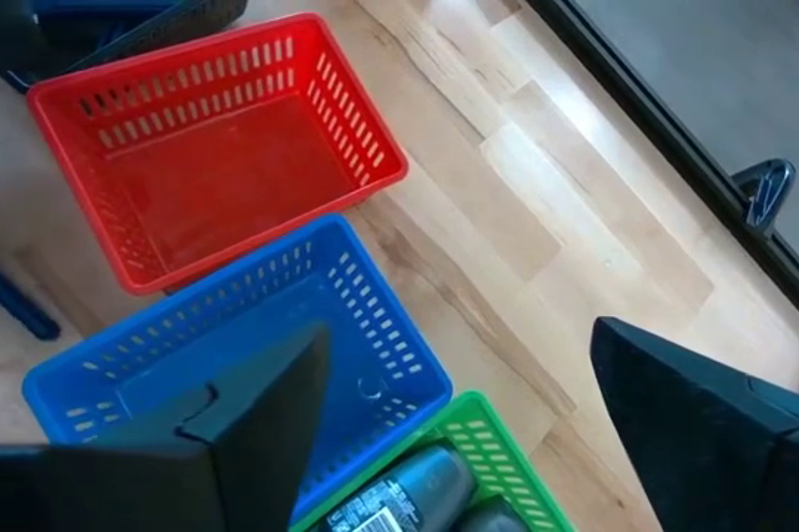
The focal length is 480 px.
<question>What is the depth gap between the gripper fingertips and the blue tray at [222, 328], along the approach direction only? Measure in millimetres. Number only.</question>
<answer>145</answer>
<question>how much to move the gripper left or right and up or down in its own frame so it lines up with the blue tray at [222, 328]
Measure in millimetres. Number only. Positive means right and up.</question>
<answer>(-127, -73)</answer>
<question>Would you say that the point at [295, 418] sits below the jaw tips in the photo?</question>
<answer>yes</answer>
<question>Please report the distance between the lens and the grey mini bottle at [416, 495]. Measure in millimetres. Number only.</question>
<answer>210</answer>
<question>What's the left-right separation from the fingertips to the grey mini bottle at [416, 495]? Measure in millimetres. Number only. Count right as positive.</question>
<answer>-16</answer>
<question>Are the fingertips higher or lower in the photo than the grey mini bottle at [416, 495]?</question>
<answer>higher</answer>
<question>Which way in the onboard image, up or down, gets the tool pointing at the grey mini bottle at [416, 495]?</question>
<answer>down</answer>
